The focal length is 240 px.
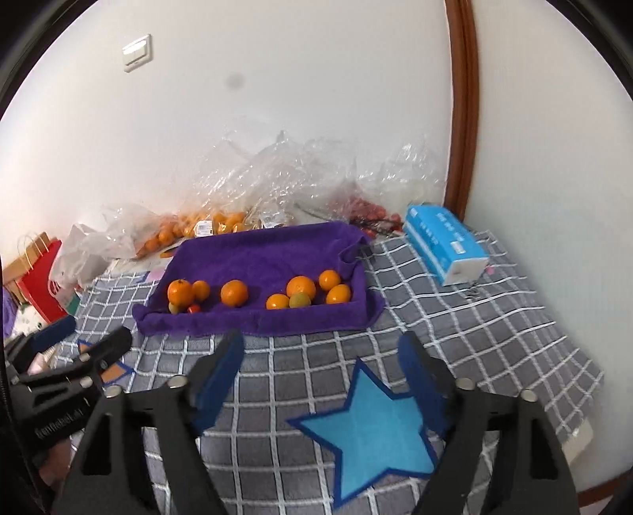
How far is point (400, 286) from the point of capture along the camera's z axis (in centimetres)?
36.4

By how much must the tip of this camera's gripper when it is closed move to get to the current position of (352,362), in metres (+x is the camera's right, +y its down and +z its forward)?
(0.035, 0.072, 0.141)

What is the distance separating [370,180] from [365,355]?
39.8 centimetres

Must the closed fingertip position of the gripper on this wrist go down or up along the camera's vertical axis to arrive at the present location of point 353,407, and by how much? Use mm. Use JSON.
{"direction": "down", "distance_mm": 109}

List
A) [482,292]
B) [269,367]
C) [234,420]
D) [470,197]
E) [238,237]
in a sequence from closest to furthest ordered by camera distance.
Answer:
[234,420] → [269,367] → [482,292] → [238,237] → [470,197]

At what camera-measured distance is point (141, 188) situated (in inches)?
19.75

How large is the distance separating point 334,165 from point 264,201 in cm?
17.5

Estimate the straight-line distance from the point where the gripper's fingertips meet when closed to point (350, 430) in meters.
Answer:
0.150

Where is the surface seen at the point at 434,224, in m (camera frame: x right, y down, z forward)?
(0.190, -0.078, 0.376)

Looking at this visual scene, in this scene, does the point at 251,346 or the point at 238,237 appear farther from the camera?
the point at 238,237

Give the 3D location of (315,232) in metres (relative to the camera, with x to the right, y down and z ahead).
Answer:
(-0.011, -0.071, 0.458)

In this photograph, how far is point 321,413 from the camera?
0.225 metres

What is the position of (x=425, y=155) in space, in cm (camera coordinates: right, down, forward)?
(23.1, -25.3, 46.2)

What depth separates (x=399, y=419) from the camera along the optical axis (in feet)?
0.690

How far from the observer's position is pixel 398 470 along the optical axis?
0.168 m

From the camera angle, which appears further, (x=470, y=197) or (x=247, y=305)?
(x=470, y=197)

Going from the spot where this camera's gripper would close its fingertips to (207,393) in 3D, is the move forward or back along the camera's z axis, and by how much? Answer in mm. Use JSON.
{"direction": "back", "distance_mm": 59}

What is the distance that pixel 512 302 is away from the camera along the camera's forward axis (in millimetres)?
303

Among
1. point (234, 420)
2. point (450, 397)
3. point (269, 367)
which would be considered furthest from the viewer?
point (269, 367)

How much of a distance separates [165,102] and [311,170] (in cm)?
41.2

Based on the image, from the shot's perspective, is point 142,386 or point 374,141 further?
point 374,141

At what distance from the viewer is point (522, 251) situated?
0.395 m

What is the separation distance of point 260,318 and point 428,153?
0.482 meters

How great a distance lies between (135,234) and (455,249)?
613mm

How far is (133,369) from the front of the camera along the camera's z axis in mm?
253

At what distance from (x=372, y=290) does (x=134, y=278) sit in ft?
1.600

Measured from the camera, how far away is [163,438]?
4.7 centimetres
